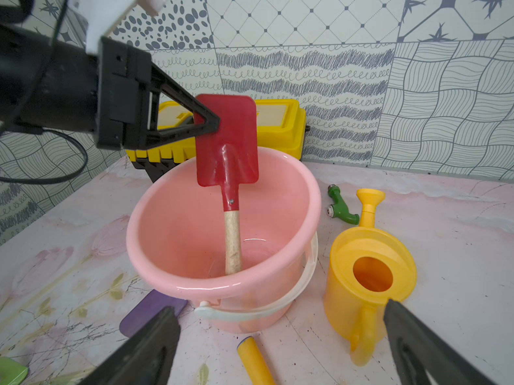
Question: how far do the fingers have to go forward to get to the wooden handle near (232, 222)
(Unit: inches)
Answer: approx. 5.3 inches

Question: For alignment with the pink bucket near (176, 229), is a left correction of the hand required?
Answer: yes

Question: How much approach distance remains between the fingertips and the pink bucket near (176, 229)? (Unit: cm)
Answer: approx. 18.5 centimetres

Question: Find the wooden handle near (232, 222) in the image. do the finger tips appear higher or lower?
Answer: lower

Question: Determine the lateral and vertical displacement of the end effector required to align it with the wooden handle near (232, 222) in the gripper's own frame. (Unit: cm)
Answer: 5.1 centimetres left; 4.6 centimetres down

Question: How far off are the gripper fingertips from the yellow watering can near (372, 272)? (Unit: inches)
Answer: approx. 8.3 inches

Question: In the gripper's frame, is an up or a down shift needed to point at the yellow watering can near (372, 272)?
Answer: down

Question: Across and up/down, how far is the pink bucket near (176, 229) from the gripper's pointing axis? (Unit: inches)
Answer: 5.7 inches left; 3.6 inches down

